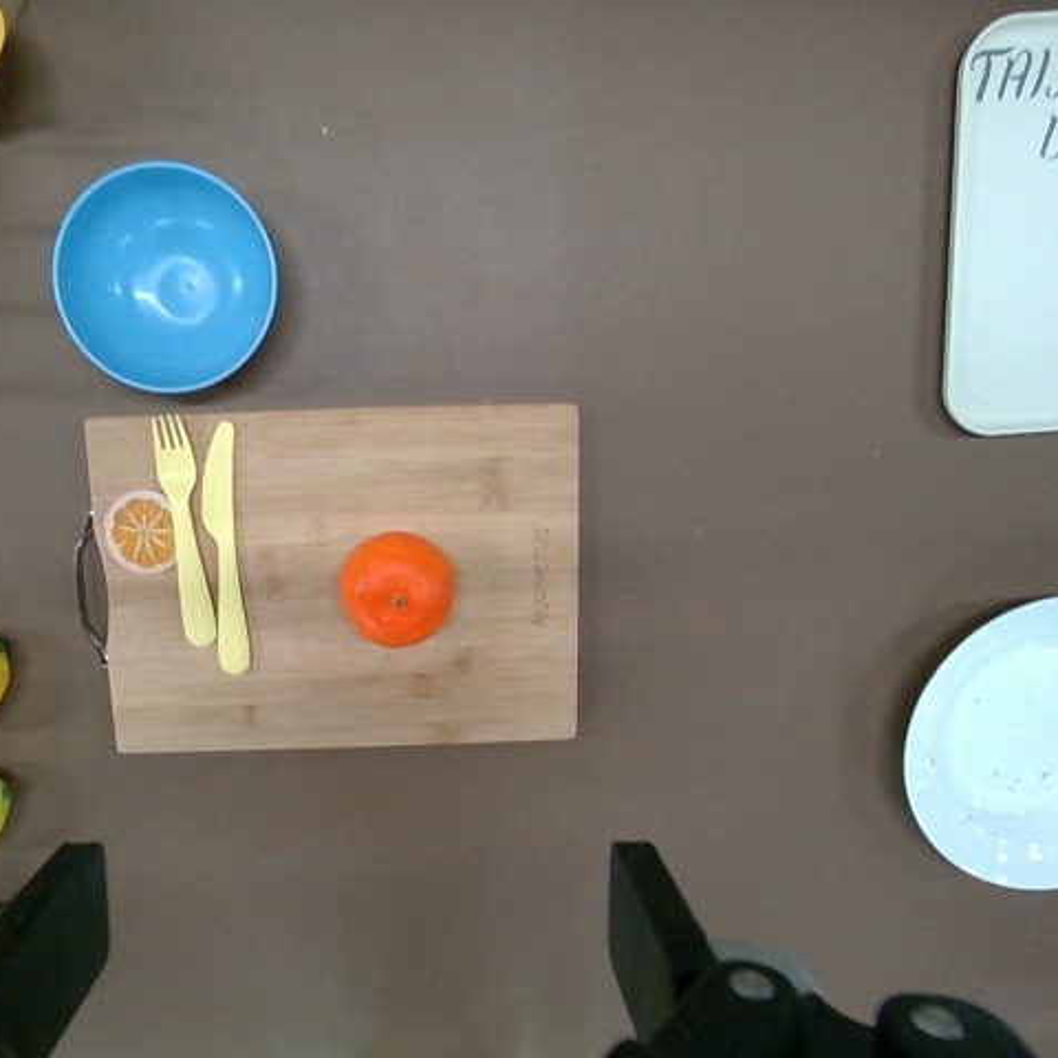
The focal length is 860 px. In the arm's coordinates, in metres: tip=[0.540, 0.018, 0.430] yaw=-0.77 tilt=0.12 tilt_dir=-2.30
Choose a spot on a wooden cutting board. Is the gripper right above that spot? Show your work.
Wooden cutting board: at (479, 479)
Spot straight below the gripper: (396, 497)
Error right in the picture ≈ 0.057 m
Error up in the picture ≈ 0.012 m
Picture right, in the arm's axes = (cos(yaw), sin(yaw)) = (cos(-0.77), sin(-0.77)) = (0.718, -0.696)
Picture up, in the arm's axes = (-sin(yaw), cos(yaw)) = (0.696, 0.718)
Move = error right × picture right + error up × picture up = 0.057 × (0.718, -0.696) + 0.012 × (0.696, 0.718) = (0.049, -0.031) m
Target = tip + move = (0.540, 0.018) + (0.049, -0.031) = (0.589, -0.013) m
Length of the move = √(0.049² + (-0.031)²) = 0.058 m
Lined up (within 0.02 m)? 0.058 ≥ 0.02, so no
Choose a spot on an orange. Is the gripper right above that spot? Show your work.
Orange: at (395, 578)
Spot straight below the gripper: (396, 497)
Error right in the picture ≈ -0.001 m
Error up in the picture ≈ -0.041 m
Picture right, in the arm's axes = (cos(yaw), sin(yaw)) = (cos(-0.77), sin(-0.77)) = (0.718, -0.696)
Picture up, in the arm's axes = (-sin(yaw), cos(yaw)) = (0.696, 0.718)
Move = error right × picture right + error up × picture up = -0.001 × (0.718, -0.696) + (-0.041) × (0.696, 0.718) = (-0.029, -0.029) m
Target = tip + move = (0.540, 0.018) + (-0.029, -0.029) = (0.511, -0.011) m
Length of the move = √((-0.029)² + (-0.029)²) = 0.041 m
Lined up (within 0.02 m)? 0.041 ≥ 0.02, so no
